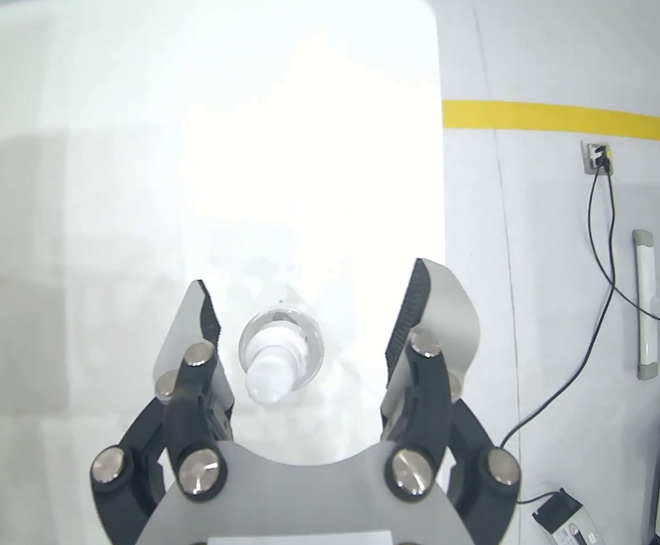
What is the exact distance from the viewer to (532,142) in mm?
882

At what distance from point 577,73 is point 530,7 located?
30.0cm

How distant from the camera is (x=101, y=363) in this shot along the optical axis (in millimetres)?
208

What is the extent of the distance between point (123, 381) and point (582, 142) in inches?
51.96

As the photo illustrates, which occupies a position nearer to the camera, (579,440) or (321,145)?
(321,145)

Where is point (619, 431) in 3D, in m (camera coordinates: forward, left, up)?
(0.831, -0.878, -0.484)

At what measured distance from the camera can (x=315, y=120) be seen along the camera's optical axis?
0.225 m

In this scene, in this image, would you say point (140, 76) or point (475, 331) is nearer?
point (475, 331)

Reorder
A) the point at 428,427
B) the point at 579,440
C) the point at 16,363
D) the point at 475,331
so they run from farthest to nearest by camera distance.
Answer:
the point at 579,440, the point at 16,363, the point at 475,331, the point at 428,427

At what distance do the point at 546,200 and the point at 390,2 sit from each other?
0.893 metres

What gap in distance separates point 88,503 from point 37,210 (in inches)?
9.05

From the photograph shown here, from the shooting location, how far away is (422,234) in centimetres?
23.3

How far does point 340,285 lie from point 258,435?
12.8 cm

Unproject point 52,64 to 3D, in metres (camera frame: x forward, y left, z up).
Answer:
(0.203, 0.231, 0.172)

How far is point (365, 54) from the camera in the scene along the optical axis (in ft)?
0.753

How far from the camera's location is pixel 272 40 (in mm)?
221

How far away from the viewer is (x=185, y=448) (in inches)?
2.52

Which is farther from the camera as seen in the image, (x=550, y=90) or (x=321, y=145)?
(x=550, y=90)

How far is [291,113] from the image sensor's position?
8.79 inches

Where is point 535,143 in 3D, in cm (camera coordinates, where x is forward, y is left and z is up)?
(88.3, -66.1, 41.1)

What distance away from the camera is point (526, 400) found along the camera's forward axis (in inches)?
32.31

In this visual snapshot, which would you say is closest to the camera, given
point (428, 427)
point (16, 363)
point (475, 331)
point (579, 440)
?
point (428, 427)

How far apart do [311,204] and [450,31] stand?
109.0cm
